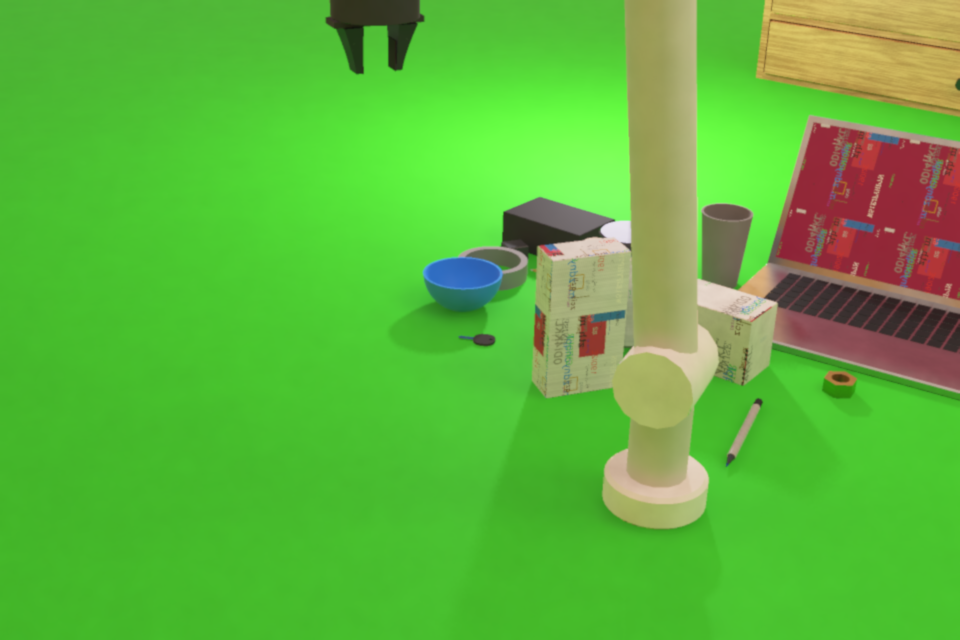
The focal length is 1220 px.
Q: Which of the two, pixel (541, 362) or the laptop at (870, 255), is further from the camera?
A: the laptop at (870, 255)
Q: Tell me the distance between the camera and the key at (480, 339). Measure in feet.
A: around 4.8 ft
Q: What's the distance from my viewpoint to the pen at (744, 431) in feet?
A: around 4.2 ft
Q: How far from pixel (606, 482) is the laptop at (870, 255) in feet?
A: around 2.1 ft
